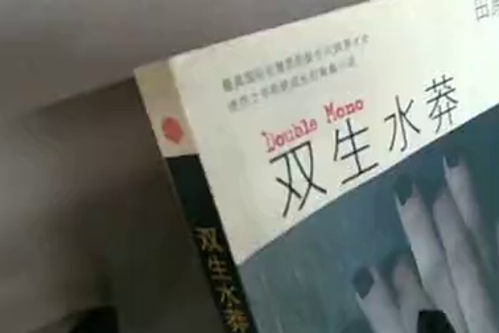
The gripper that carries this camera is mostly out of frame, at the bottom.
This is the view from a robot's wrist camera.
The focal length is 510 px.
the book target offset from the gripper tips = 0.024 m to the right, 0.052 m up, 0.002 m back
